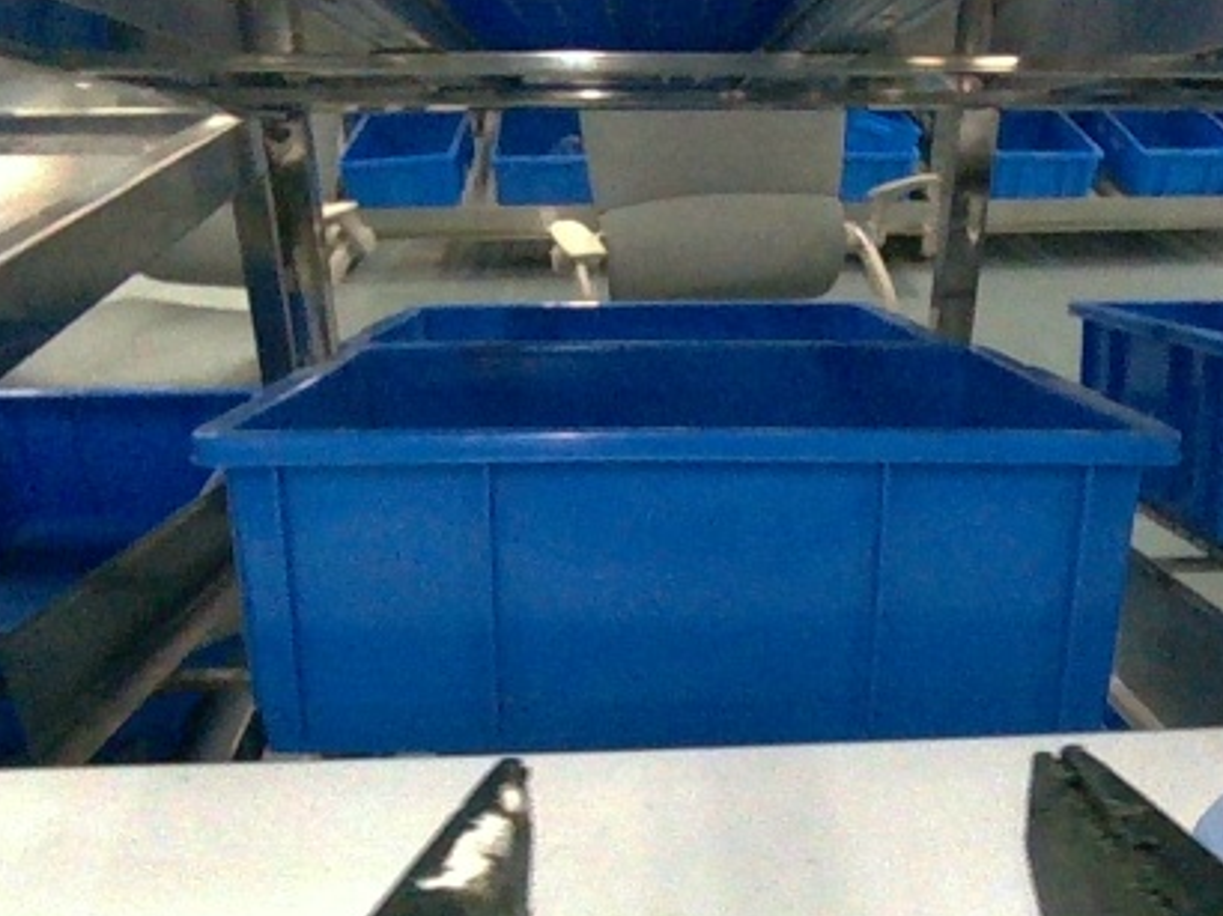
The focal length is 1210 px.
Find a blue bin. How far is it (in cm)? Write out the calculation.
Position in the image: (845, 574)
Endpoints: (239, 552), (1128, 533)
Apparent size = √((1128 − 239)² + (552 − 533)²) = 889 px
Actual size ≈ 44.0 cm
Distance from the camera = focal length × actual size ÷ apparent size = 1210 × 44.0 ÷ 889 = 59.9 cm
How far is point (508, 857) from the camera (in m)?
0.086
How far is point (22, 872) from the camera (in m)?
0.473
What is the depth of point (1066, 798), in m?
0.103
